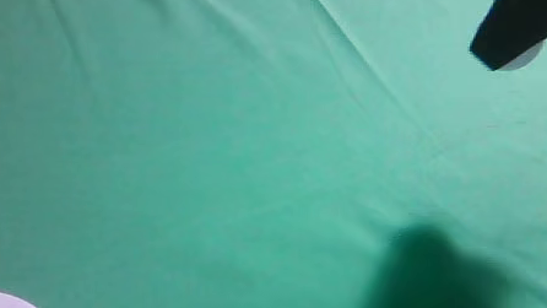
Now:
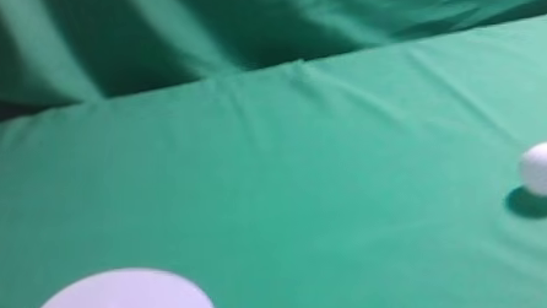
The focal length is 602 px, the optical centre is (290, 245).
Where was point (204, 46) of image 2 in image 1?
out of view
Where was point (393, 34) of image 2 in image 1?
out of view
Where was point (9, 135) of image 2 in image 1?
out of view
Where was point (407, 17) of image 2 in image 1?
out of view
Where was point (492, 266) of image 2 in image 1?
[358, 259]
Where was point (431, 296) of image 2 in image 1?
[298, 302]
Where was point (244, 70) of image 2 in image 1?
out of view
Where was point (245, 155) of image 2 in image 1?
[78, 97]
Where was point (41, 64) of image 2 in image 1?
out of view
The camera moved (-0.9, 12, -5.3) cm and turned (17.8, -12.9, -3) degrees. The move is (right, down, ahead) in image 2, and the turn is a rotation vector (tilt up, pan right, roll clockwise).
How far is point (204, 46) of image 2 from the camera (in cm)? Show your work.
In image 1: out of view, so can't triangulate
Depth ≈ 73.6 cm
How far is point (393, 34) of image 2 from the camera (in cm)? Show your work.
In image 1: out of view, so can't triangulate
Depth ≈ 79.5 cm
